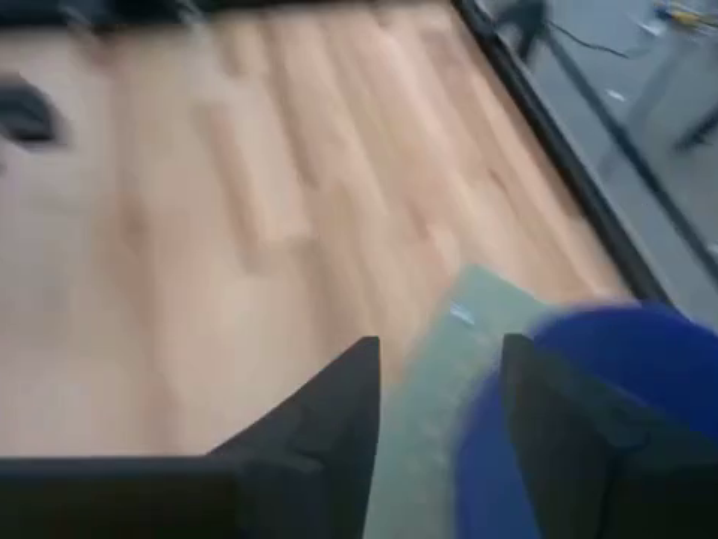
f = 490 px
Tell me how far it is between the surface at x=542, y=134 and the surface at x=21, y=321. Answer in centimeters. 49.0cm.
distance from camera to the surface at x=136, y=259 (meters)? 0.399m.
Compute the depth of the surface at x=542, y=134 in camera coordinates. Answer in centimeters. 49.8cm.
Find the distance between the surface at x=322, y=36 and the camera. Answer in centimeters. 55.0cm.
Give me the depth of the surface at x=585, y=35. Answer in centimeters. 207.8cm.
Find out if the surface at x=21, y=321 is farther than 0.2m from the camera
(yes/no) Yes.
